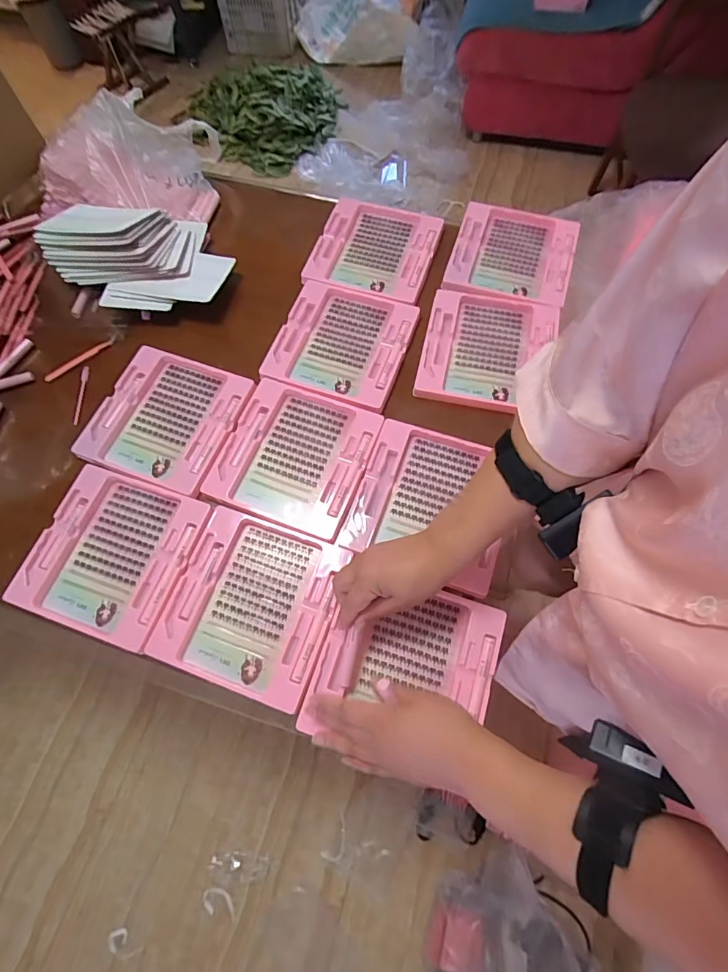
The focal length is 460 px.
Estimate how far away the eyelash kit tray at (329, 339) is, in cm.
69.4
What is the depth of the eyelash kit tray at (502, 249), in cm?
75.4
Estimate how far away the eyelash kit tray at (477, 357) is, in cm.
68.3
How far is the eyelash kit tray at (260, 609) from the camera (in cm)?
54.7
